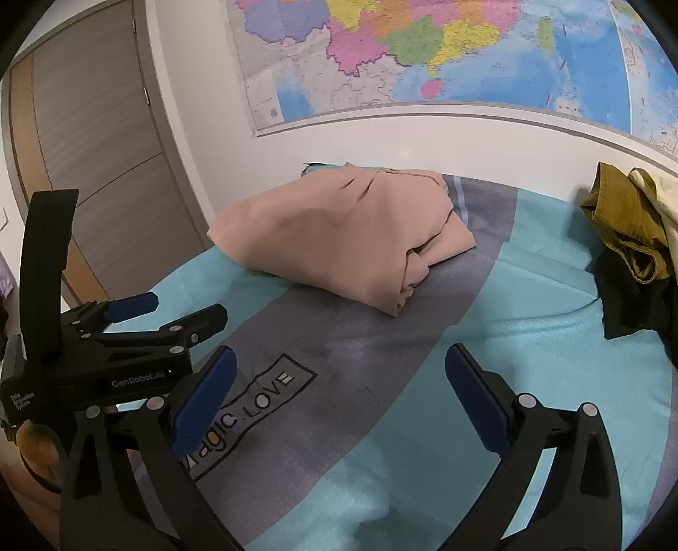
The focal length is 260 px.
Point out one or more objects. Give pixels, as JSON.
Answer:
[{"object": "map", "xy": [424, 51]}]

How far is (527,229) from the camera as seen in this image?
0.266 meters

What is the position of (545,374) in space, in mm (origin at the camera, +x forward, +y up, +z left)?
(140, -69, -153)

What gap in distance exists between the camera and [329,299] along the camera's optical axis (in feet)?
0.829

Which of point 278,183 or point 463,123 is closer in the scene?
point 463,123

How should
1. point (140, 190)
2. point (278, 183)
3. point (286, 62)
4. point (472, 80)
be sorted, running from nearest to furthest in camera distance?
1. point (472, 80)
2. point (286, 62)
3. point (278, 183)
4. point (140, 190)

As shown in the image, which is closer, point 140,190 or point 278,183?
point 278,183

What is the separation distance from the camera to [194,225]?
1.220 meters

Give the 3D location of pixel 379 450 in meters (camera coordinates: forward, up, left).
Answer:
(0.137, -0.105, -0.025)

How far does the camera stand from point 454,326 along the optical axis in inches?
7.78

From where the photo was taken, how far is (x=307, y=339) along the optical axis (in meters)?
0.221

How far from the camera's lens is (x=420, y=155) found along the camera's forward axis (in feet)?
1.134

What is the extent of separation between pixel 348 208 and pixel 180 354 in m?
0.232

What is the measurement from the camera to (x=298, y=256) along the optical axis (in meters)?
0.258

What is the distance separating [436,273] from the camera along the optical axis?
250mm

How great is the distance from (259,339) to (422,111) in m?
0.352

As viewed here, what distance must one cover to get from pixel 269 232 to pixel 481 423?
292 mm

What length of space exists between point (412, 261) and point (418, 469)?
0.534ft
